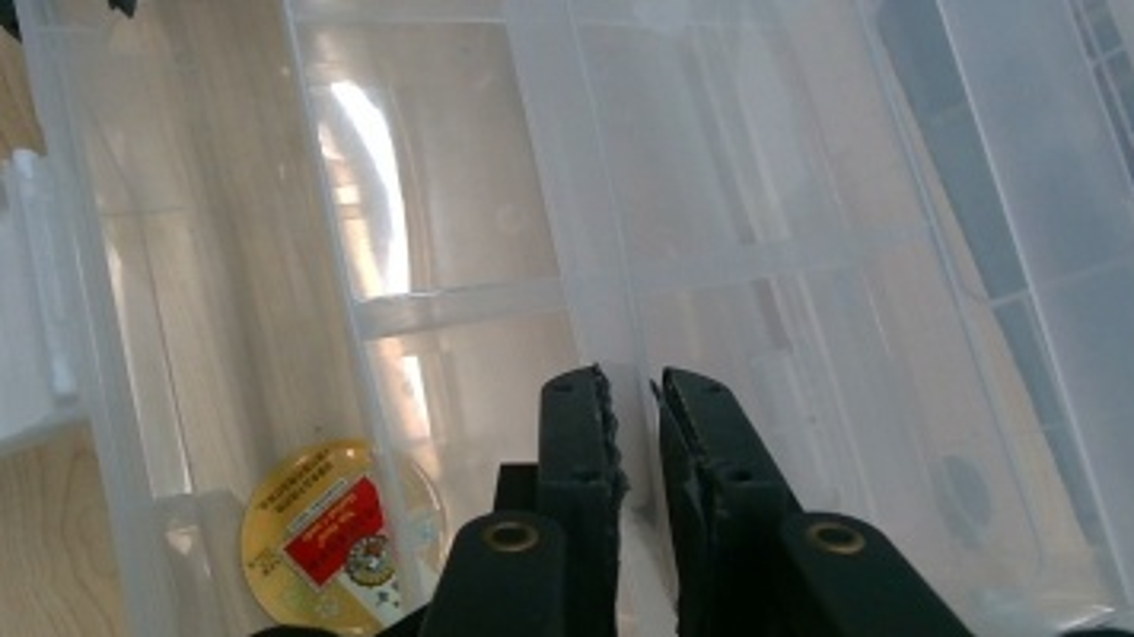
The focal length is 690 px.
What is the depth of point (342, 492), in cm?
23.9
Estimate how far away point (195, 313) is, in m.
0.261
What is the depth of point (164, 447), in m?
0.247
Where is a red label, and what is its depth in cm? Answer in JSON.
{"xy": [348, 520], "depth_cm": 23.8}
